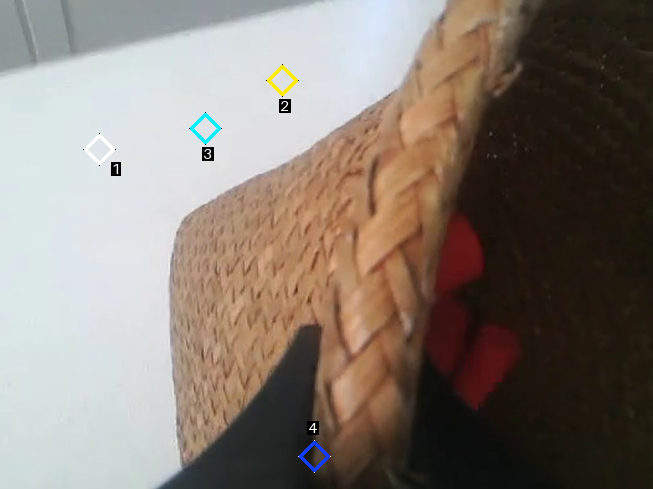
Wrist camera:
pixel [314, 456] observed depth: 76 mm
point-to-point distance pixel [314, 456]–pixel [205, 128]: 540 mm
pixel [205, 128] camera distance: 586 mm
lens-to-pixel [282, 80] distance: 642 mm
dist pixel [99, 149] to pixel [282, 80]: 201 mm
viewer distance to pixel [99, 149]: 552 mm
